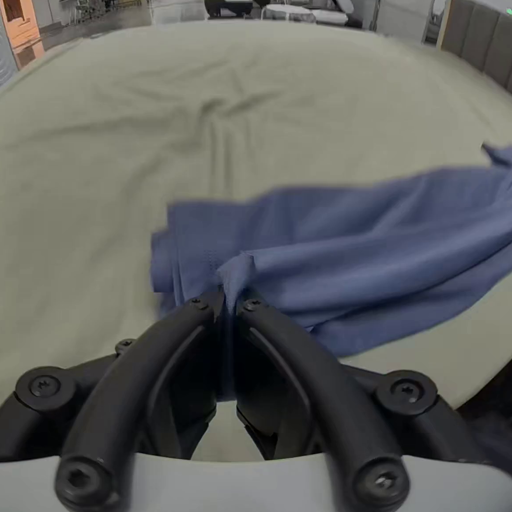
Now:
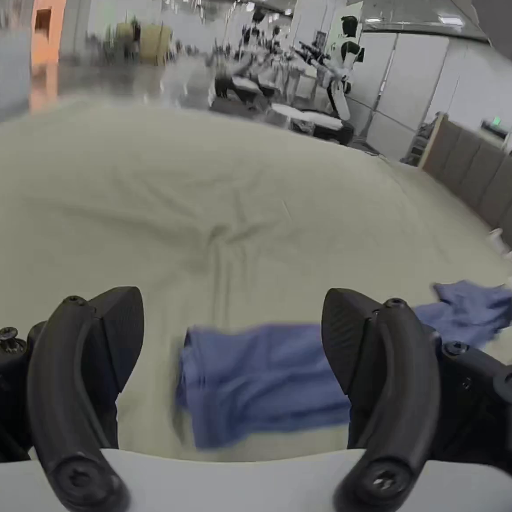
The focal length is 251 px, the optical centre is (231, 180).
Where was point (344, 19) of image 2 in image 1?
out of view
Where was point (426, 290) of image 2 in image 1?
[477, 152]
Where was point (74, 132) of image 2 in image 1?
[54, 71]
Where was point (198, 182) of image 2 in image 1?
[187, 71]
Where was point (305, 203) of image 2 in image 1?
[314, 72]
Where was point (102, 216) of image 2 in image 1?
[80, 126]
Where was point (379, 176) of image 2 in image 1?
[395, 51]
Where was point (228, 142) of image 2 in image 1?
[219, 36]
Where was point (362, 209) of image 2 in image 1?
[382, 76]
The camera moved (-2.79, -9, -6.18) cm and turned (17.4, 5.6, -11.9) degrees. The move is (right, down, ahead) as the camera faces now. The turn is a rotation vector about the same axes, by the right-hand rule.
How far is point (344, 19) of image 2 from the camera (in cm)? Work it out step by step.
Same point in image 1: out of view, so can't triangulate
Depth ≈ 226.5 cm
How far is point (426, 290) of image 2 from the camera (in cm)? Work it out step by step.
Same point in image 1: (477, 152)
Lens distortion: too large to triangulate
Depth ≈ 37.9 cm
